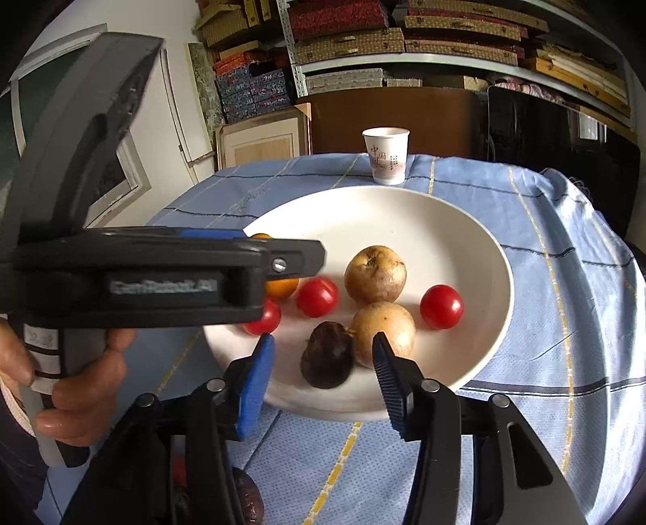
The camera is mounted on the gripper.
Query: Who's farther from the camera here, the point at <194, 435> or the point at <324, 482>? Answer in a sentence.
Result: My answer is the point at <324, 482>.
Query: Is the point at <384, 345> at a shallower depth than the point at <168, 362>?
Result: yes
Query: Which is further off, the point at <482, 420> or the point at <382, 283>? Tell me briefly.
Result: The point at <382, 283>.
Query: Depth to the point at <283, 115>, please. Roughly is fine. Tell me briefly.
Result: Around 1120 millimetres.
